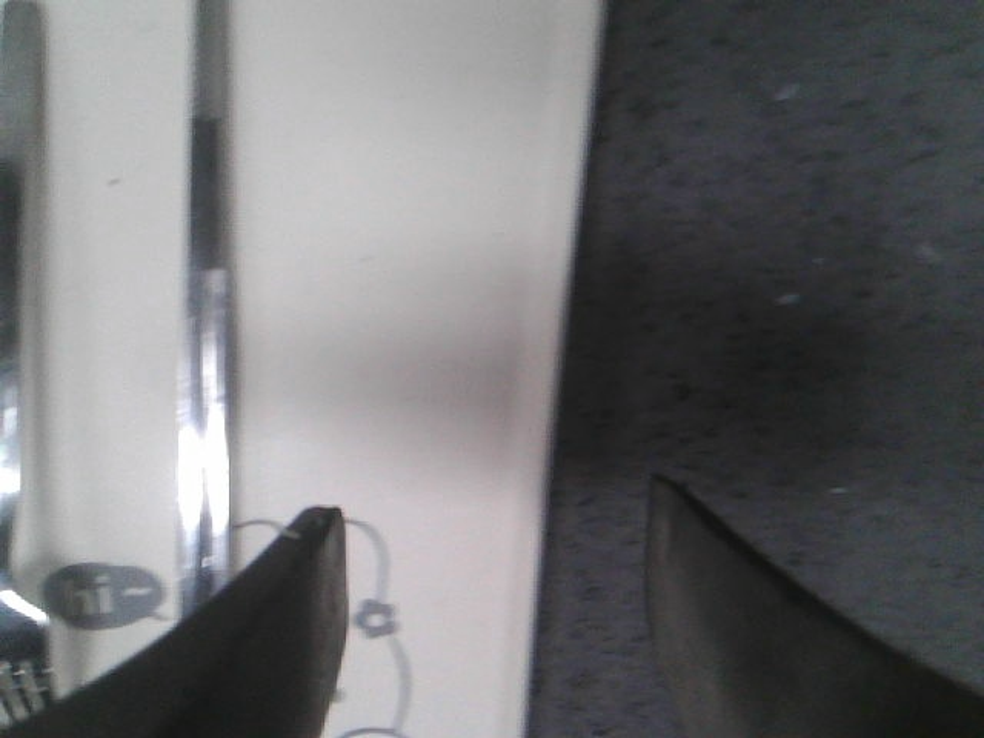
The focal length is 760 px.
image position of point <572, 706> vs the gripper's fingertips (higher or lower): lower
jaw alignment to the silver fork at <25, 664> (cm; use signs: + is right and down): -12, +7
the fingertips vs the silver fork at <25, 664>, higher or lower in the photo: higher
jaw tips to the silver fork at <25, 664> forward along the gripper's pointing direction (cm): 5
